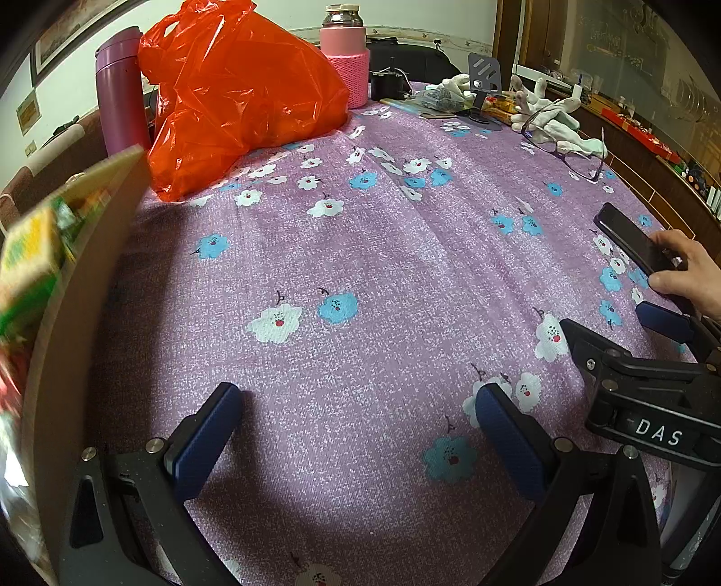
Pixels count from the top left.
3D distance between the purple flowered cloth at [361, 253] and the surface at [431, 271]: 4.3 cm.
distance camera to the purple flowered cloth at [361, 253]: 16.3 cm.
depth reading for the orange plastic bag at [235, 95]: 18.9 cm.
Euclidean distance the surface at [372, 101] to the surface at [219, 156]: 31.2 cm.
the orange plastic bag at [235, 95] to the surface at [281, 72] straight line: 5.9 cm.
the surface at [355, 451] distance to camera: 9.9 cm.
